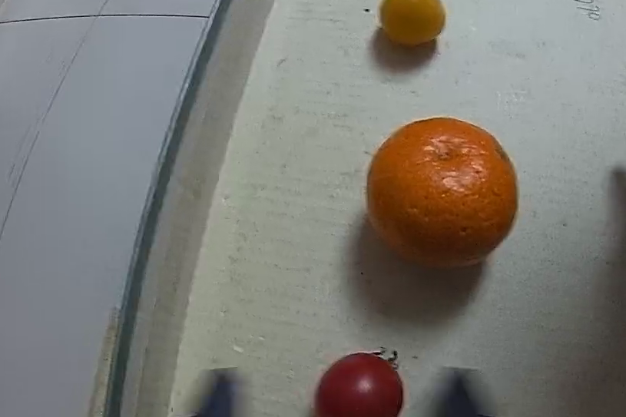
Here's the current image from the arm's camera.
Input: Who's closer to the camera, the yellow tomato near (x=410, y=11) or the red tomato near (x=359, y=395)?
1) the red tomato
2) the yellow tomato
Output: 1
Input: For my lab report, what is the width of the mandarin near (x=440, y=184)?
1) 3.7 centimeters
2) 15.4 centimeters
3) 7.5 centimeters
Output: 1
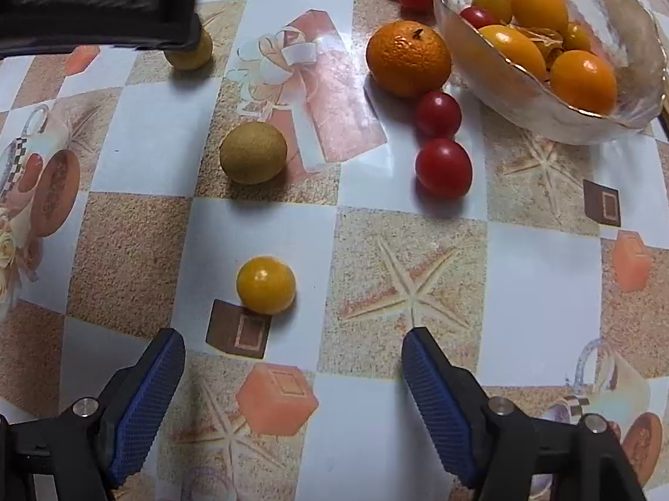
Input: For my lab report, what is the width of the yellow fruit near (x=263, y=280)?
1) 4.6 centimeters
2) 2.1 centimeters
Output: 2
